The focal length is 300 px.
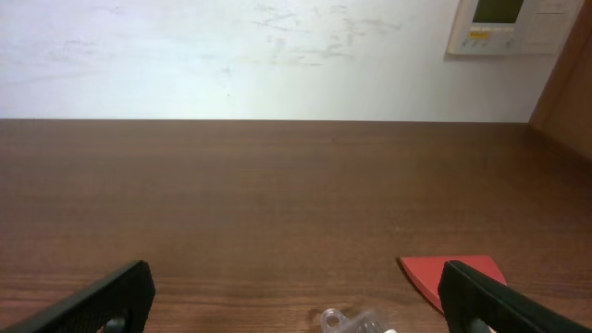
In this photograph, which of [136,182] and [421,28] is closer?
[136,182]

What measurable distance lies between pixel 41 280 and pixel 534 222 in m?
0.558

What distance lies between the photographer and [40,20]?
0.512 m

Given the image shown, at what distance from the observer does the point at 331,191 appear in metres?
0.423

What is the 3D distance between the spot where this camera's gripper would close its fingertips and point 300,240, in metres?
0.250

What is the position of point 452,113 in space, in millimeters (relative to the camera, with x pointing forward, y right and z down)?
(636, 340, -112)

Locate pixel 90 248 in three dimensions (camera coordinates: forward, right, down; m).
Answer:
(0.322, -0.220, 0.090)

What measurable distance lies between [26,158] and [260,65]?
416 mm

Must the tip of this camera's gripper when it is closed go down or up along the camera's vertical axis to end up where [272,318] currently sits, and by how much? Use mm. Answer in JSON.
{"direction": "down", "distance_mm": 99}

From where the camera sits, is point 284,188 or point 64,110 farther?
point 64,110

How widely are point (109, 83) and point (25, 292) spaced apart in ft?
1.378

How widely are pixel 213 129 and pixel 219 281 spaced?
14.07 inches

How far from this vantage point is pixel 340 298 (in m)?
0.280

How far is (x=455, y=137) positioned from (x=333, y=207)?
345 mm

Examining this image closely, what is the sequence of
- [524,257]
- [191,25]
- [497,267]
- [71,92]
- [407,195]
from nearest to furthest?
[497,267] < [524,257] < [407,195] < [191,25] < [71,92]

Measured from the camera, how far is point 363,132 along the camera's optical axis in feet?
1.928

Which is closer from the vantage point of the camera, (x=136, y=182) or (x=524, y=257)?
(x=524, y=257)

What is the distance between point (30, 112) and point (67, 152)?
202 millimetres

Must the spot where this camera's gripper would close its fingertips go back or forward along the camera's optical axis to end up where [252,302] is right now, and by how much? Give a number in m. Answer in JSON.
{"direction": "forward", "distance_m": 0.179}

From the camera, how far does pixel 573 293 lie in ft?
0.951

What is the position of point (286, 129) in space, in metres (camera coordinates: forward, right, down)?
(0.590, -0.014, -0.070)

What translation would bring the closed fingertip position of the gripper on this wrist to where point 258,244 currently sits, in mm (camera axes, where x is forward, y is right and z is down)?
(239, -38, 53)

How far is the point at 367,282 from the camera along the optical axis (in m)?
0.295

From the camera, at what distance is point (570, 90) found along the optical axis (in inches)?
22.43

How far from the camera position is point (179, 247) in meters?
0.327

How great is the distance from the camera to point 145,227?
0.352 meters

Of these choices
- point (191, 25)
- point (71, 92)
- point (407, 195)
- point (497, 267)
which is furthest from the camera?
point (71, 92)
